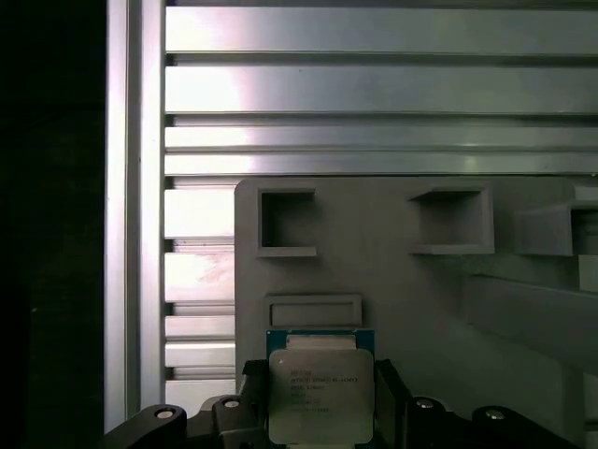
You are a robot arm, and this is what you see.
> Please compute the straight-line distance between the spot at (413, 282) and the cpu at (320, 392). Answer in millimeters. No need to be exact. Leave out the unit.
109
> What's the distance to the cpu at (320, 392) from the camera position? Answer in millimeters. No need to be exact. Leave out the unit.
147
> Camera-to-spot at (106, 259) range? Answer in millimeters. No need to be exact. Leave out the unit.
231
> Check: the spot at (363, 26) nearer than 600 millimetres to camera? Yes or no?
yes
